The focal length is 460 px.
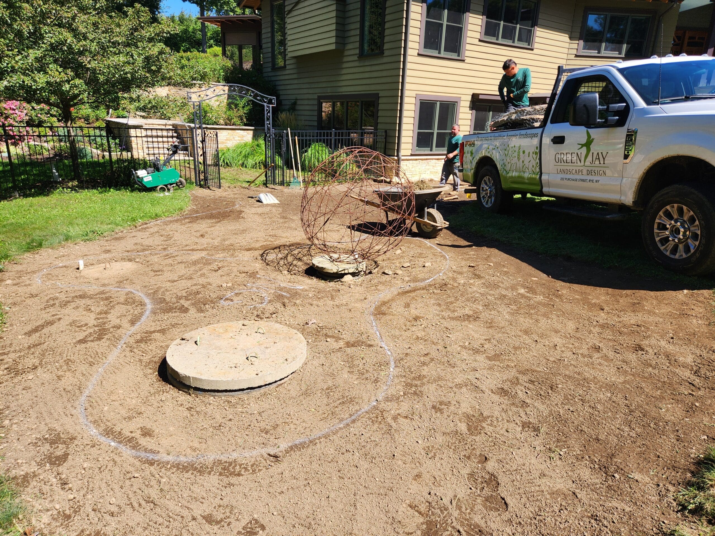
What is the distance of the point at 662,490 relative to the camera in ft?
8.64

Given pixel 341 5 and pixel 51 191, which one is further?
pixel 341 5

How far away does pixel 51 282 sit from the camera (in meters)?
5.86

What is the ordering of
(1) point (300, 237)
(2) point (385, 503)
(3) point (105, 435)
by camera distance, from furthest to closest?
(1) point (300, 237)
(3) point (105, 435)
(2) point (385, 503)

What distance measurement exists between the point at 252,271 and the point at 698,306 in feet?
17.1

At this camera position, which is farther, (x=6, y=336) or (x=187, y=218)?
(x=187, y=218)

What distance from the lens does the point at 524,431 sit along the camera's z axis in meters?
3.17

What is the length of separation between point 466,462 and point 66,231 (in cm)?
770

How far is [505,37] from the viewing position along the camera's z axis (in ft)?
49.7

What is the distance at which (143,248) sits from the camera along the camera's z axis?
24.1 feet

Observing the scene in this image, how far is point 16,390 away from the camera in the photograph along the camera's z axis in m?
3.65

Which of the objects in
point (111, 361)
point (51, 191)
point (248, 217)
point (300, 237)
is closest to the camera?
point (111, 361)

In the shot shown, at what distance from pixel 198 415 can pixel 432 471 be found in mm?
1734

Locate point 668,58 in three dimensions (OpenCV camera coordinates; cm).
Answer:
(404, -272, 602)

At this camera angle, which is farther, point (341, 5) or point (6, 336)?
point (341, 5)

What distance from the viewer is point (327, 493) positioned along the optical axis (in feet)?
8.87

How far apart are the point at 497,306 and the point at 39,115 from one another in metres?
12.7

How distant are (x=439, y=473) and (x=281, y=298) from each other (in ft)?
10.1

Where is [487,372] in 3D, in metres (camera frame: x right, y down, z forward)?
(1.09, 0.87, 3.88)

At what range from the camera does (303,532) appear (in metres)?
2.46

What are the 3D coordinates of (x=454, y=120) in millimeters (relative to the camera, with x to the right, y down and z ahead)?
(3139, -4788, 15016)

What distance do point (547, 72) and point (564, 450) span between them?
16.5 m

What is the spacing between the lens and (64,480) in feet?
9.12
